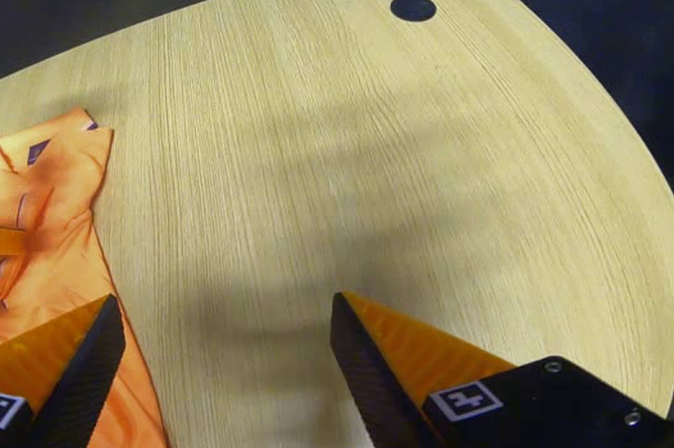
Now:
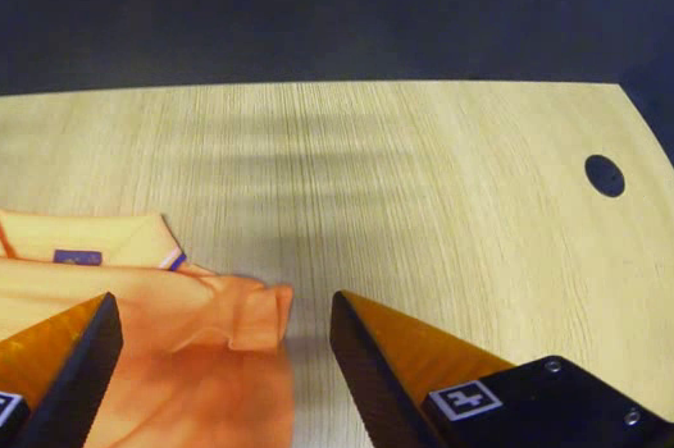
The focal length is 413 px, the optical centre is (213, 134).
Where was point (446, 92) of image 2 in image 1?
out of view
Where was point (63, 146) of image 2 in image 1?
[34, 93]
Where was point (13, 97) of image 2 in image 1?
[2, 79]
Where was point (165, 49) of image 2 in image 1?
[75, 17]
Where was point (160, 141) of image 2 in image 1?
[86, 72]
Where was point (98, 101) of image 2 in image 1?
[51, 63]
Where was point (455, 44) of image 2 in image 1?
out of view
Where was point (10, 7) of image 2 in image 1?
out of view
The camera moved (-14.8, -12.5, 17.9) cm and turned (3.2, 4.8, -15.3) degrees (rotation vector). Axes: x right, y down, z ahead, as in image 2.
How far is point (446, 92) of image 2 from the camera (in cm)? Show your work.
Same point in image 1: out of view, so can't triangulate
Depth by eye ≈ 36.9 cm
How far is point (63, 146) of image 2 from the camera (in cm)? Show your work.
Same point in image 1: (34, 93)
Lens distortion: too large to triangulate
Depth by eye ≈ 37.4 cm
